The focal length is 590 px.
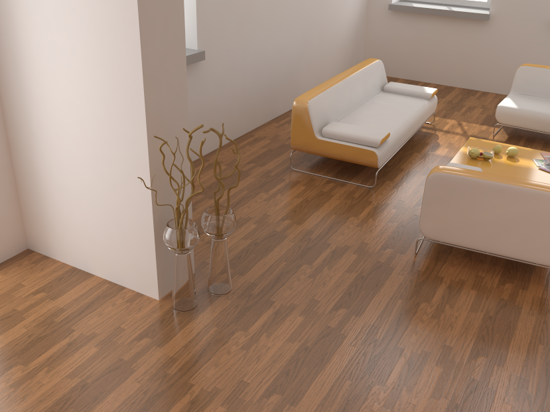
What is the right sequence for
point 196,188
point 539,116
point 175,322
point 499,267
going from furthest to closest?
point 539,116, point 196,188, point 499,267, point 175,322

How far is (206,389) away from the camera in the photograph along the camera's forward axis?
2.86 m

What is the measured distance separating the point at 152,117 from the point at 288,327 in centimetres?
137

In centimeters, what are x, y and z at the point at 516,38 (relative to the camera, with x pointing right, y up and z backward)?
(307, 213, -743)

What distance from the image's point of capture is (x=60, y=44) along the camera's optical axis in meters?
3.09

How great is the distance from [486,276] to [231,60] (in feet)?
10.2

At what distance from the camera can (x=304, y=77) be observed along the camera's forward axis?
7014 mm

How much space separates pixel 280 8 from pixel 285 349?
412 cm

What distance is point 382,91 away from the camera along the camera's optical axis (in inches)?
252

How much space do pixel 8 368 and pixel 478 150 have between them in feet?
13.3

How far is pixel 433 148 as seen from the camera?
5.89 m

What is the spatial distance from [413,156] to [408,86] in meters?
1.09

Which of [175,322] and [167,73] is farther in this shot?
[175,322]

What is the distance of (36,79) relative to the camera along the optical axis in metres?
3.29

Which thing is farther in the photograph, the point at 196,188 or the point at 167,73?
the point at 196,188

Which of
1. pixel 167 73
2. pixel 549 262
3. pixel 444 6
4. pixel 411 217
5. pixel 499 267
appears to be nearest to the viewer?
pixel 167 73

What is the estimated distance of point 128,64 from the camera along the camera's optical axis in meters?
2.91

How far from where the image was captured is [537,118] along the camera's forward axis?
591cm

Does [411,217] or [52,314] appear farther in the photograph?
[411,217]

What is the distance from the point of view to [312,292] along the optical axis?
3604 mm

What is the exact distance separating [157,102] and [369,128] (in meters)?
2.49

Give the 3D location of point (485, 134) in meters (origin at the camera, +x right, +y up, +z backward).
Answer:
(2.27, 0.77, -6.31)

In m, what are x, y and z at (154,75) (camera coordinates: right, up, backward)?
(-0.61, 0.66, -2.97)
